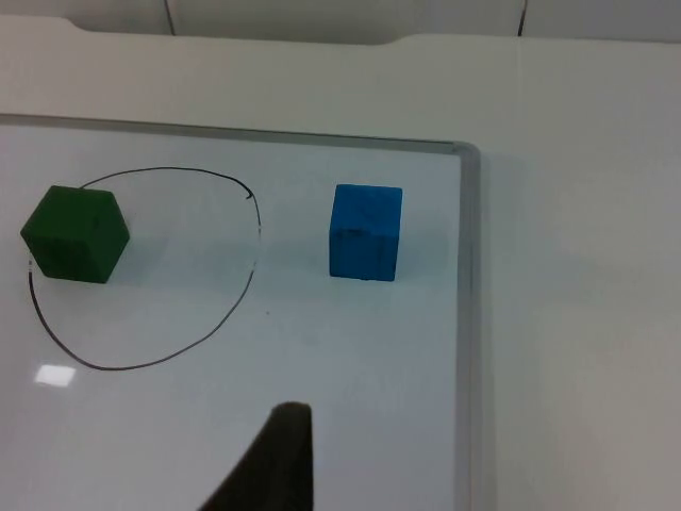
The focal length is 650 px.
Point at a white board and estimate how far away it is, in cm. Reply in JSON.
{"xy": [145, 439], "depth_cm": 40.2}
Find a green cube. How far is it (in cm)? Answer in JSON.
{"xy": [77, 236], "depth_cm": 44.8}
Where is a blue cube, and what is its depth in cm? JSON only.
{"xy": [367, 212], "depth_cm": 45.6}
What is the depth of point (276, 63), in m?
0.685
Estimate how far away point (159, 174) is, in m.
0.566
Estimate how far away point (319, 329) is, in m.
0.453
